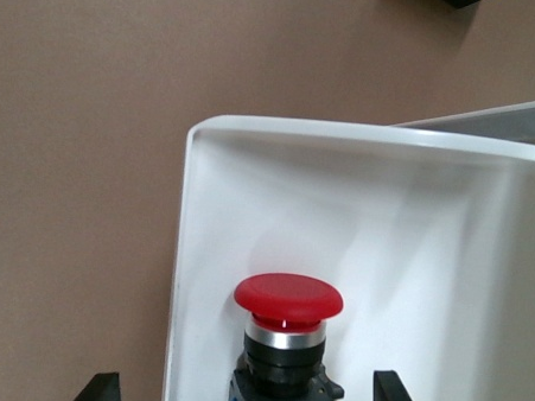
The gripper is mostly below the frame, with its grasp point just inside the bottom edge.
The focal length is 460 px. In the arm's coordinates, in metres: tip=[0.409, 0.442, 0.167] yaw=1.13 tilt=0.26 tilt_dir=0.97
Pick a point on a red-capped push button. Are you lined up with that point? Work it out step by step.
Red-capped push button: pixel (286, 301)
Spot straight below the gripper: (246, 382)
Error right in the image ≈ 0.012 m
Error up in the image ≈ 0.032 m
Image right, in the arm's axes = (cos(yaw), sin(yaw)) = (cos(1.13), sin(1.13)) = (0.427, 0.904)
Image up, in the arm's axes = (-sin(yaw), cos(yaw)) = (-0.904, 0.427)
Move = error right * image right + error up * image up = 0.012 * (0.427, 0.904) + 0.032 * (-0.904, 0.427) = (-0.024, 0.025) m
Target = tip + move = (0.409, 0.442) + (-0.024, 0.025) = (0.385, 0.467) m
Distance to move = sqrt((-0.024)^2 + 0.025^2) = 0.035 m
Lined up (within 0.02 m)? 0.035 >= 0.02, so no
